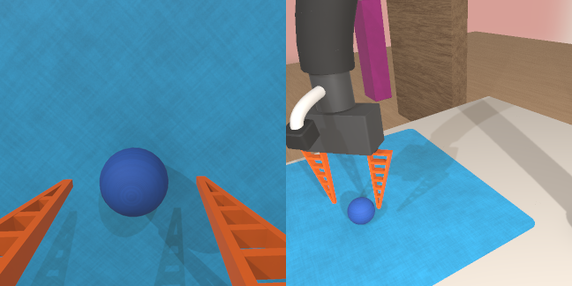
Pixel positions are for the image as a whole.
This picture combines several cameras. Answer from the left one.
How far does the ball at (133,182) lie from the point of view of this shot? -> 0.144 m
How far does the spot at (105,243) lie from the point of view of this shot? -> 0.202 m
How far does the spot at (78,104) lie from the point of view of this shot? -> 0.177 m
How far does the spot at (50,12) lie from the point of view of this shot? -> 0.165 m
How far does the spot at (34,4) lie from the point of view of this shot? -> 0.164 m
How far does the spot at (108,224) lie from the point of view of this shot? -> 0.198 m
